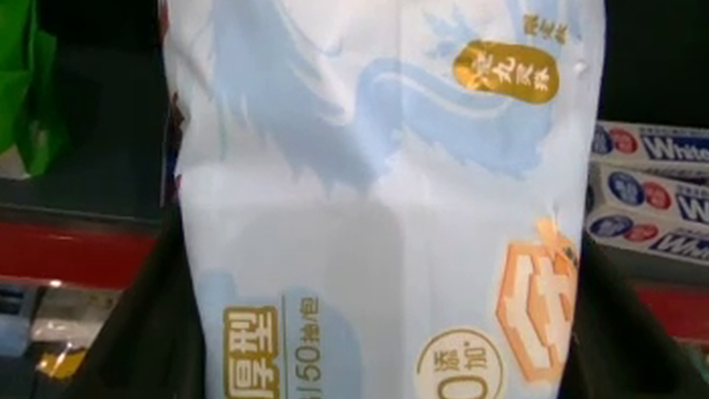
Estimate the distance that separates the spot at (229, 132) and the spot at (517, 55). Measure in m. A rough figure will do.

~0.04 m

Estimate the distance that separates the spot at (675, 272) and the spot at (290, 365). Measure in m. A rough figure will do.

~0.47 m

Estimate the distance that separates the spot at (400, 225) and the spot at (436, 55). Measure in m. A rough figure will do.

~0.02 m

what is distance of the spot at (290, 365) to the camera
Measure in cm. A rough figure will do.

~8 cm

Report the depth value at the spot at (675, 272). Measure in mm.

~486 mm

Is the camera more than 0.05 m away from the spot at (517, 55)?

yes

